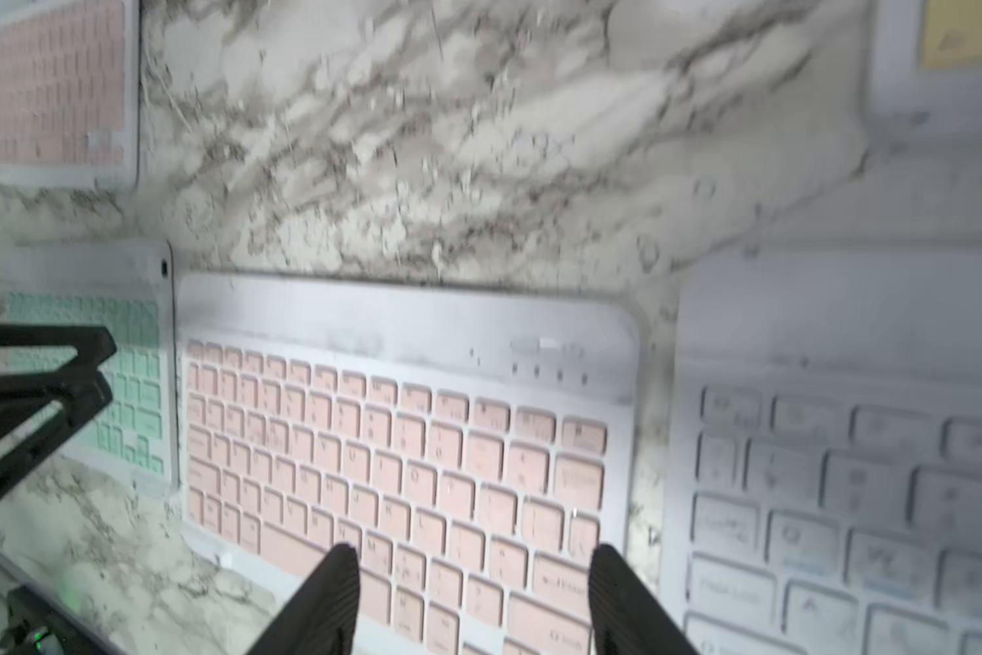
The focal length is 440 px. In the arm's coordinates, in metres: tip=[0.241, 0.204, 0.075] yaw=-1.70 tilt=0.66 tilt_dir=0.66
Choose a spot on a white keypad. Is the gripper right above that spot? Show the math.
White keypad: pixel (882, 487)
Going straight down, the gripper lands at: (568, 480)
Error right in the image ≈ 0.082 m
Error up in the image ≈ 0.012 m
Image right, in the arm's axes = (cos(yaw), sin(yaw)) = (cos(-1.70), sin(-1.70)) = (-0.129, -0.992)
Image up, in the arm's axes = (-sin(yaw), cos(yaw)) = (0.992, -0.129)
Move = error right · image right + error up · image up = 0.082 · (-0.129, -0.992) + 0.012 · (0.992, -0.129) = (0.001, -0.083) m
Goal = tip + move = (0.241, 0.204) + (0.001, -0.083) = (0.242, 0.121) m
Distance to move = √(0.001² + (-0.083)²) = 0.083 m
Lined up (within 0.02 m)? 0.083 ≥ 0.02, so no
